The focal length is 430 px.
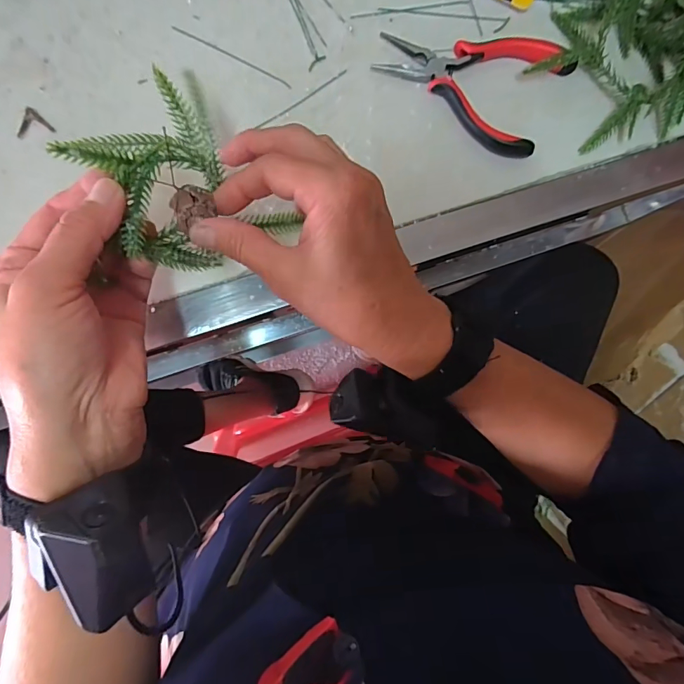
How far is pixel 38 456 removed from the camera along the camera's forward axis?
0.182 m

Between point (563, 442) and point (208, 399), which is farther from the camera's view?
point (208, 399)

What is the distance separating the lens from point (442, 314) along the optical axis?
224mm

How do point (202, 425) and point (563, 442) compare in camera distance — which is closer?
point (563, 442)

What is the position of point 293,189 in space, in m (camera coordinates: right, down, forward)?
(-0.023, -0.071, 0.202)

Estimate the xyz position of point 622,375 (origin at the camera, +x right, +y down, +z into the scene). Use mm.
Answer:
(397, 47, 610)

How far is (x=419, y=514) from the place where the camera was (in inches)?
11.60

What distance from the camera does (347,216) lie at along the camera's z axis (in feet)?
0.635

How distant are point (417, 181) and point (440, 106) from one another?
0.189ft

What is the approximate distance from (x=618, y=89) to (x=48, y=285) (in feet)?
1.259

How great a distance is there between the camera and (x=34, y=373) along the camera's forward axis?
6.89 inches

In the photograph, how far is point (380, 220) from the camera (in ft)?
0.677

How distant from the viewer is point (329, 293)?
0.671 feet

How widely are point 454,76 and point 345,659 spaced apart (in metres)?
0.358

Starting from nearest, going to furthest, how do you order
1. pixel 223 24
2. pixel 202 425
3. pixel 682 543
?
pixel 682 543, pixel 223 24, pixel 202 425

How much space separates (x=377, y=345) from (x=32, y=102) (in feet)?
0.947

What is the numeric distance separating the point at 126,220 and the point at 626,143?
0.345 metres

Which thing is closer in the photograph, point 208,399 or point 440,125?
point 440,125

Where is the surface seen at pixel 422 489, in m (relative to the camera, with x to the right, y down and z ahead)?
(0.058, 0.107, 0.312)

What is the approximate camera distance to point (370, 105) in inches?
12.15

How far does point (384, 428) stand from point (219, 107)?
0.246 m

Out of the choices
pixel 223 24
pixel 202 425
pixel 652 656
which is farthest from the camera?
pixel 202 425

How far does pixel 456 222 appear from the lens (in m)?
0.312
